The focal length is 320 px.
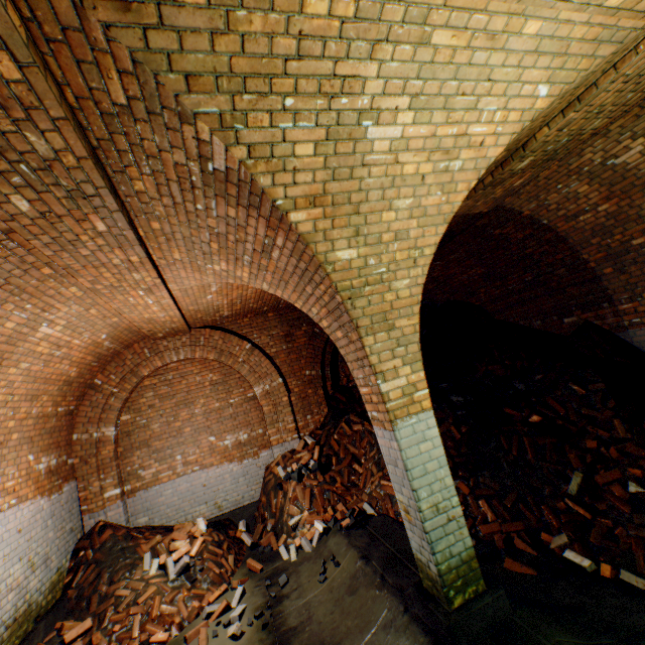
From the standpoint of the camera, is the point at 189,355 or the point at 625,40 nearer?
the point at 625,40

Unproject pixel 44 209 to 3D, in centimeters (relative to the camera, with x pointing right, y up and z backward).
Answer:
(-212, 87, -246)

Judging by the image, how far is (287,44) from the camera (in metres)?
1.79

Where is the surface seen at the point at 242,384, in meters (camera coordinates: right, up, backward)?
(-2.01, -1.55, -8.09)

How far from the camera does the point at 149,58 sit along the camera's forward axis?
164cm

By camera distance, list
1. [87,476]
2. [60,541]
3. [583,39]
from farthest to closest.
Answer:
[87,476], [60,541], [583,39]

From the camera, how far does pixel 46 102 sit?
5.63 ft

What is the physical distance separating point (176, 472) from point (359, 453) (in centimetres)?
413

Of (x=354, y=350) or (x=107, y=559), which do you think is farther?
(x=107, y=559)

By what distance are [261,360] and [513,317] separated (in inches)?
233

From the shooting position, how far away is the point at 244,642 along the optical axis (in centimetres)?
410

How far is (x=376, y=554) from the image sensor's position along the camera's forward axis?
4.32 meters

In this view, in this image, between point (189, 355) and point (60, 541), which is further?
point (189, 355)

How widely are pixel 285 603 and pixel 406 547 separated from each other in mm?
1833

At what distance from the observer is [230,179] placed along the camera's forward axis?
2369 millimetres

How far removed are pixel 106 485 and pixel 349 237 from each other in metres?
7.33

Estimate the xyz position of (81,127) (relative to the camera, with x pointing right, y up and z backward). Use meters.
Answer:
(-1.52, 1.23, -2.03)

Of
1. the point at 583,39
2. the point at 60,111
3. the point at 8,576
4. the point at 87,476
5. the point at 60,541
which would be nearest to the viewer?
the point at 60,111

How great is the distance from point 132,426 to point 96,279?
4.78 metres

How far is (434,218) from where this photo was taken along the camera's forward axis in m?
3.04

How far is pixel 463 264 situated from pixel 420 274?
4599 mm

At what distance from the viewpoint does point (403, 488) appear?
312cm

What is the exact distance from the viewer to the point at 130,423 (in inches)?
286
